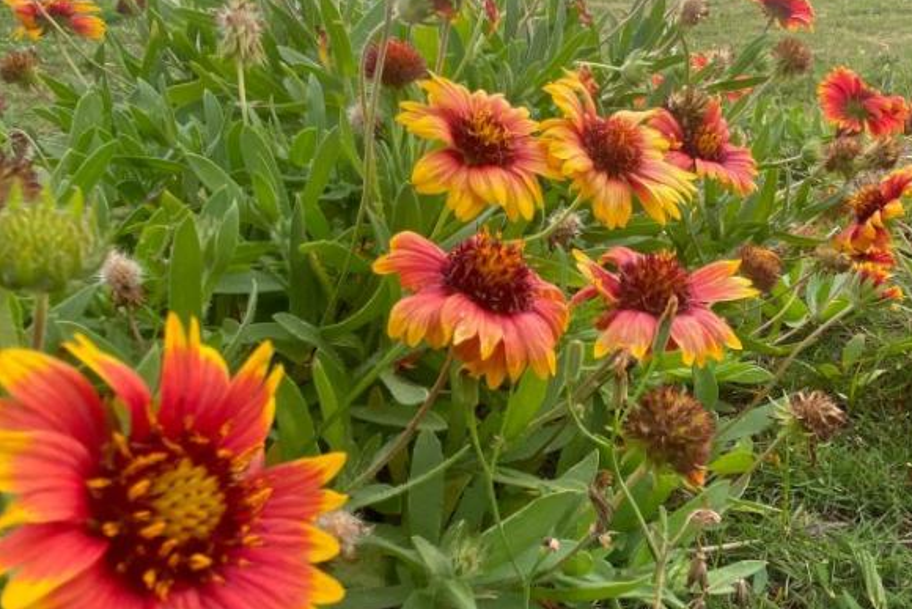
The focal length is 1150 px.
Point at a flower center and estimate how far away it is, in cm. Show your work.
Pixel: (173, 512)
Edges: (91, 479), (250, 546)
Span in the image = sqrt((250 - 91)^2 + (546 - 479)^2) = 173 px
True span: about 3.1 cm
Distance from the camera = focal length * true span / span in the image = 1150 * 3.1 / 173 = 20.6 cm
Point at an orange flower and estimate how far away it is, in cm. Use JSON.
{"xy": [151, 523], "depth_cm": 20.0}
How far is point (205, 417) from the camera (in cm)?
21.7
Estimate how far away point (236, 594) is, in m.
0.205
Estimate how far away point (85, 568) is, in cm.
18.8
